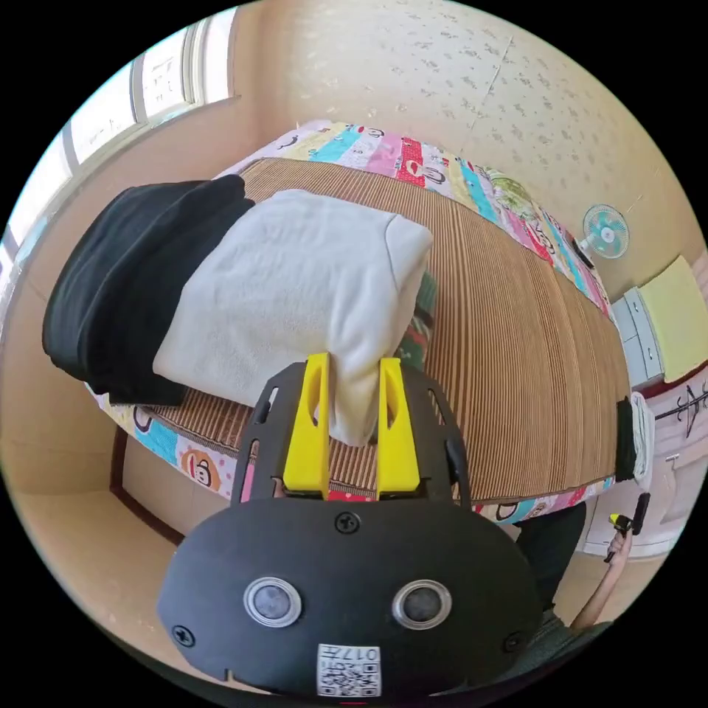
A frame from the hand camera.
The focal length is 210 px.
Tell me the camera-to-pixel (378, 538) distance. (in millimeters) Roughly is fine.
42 mm.
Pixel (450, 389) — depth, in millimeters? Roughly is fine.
314 mm.
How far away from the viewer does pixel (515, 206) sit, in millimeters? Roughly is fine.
746 mm.
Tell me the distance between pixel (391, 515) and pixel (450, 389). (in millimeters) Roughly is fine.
302 mm.
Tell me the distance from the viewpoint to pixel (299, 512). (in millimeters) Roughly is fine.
47 mm.
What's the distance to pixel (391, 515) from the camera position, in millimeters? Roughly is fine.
48 mm.
